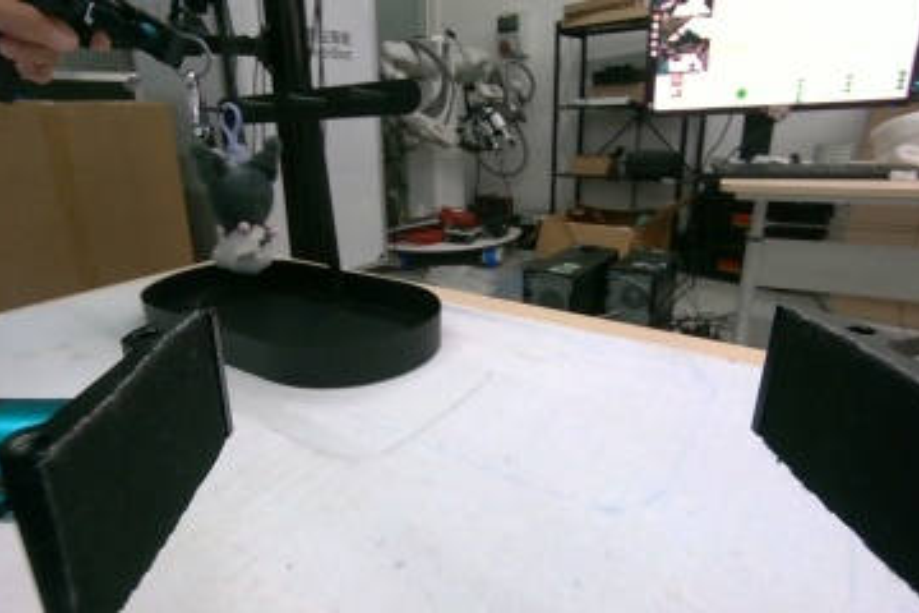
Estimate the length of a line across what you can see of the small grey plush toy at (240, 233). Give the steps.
Actual span ≈ 10.0 cm
Edge pixels: (236, 164), (243, 271)
Span in pixels = √((243 − 236)² + (271 − 164)²) = 107 px
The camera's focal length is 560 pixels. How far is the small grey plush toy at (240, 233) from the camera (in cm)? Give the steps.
Depth = focal length × actual span ÷ span in pixels = 560 × 10.0 ÷ 107 = 52.3 cm
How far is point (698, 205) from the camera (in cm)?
265.5
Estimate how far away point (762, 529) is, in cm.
23.5
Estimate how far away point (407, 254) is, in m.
3.089
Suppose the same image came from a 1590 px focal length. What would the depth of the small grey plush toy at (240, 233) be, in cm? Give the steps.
Depth = focal length × actual span ÷ span in pixels = 1590 × 10.0 ÷ 107 = 148.6 cm
